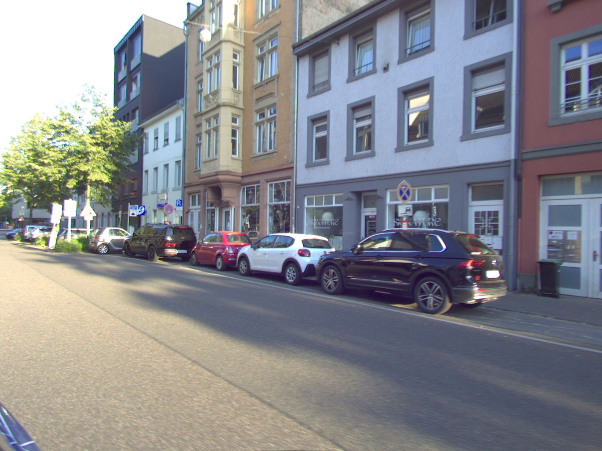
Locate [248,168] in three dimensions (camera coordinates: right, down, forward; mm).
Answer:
(-2840, -2998, 20195)

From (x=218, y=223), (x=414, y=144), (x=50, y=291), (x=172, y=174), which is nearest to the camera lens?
(x=50, y=291)

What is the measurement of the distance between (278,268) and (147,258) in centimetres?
854

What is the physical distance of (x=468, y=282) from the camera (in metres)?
6.87

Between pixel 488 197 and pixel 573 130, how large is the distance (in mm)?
3414

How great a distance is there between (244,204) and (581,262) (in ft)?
49.9

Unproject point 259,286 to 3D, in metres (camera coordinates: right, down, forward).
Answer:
(-1.19, 1.72, 10.77)

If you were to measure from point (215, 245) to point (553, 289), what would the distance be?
10.8 meters

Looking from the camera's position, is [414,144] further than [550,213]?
Yes

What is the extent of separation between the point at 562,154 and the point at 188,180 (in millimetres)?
21447

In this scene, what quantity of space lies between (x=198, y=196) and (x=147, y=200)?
28.4 ft

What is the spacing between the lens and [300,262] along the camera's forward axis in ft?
34.6

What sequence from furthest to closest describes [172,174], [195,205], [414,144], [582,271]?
[172,174] > [195,205] > [414,144] > [582,271]

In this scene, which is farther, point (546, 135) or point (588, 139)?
point (546, 135)

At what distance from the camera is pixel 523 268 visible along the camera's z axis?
409 inches

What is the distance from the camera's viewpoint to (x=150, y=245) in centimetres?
1727

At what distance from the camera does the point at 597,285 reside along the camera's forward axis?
368 inches

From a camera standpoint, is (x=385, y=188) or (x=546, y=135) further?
(x=385, y=188)

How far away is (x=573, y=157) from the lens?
9447 millimetres

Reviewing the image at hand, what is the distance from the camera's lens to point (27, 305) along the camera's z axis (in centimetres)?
733

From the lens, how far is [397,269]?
7873 mm

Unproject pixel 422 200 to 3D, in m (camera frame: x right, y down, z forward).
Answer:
(4.08, -0.83, 12.67)

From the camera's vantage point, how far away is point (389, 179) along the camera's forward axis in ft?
44.1
